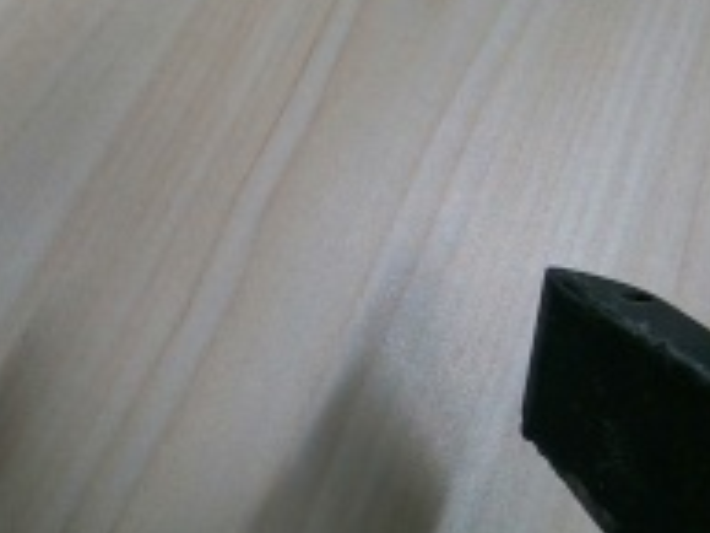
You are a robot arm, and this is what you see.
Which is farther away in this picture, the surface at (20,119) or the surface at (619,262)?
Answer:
the surface at (619,262)
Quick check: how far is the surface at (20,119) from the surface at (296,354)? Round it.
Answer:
6 cm
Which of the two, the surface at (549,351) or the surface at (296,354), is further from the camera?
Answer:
the surface at (296,354)
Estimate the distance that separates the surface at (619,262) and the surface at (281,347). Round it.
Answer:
6 cm
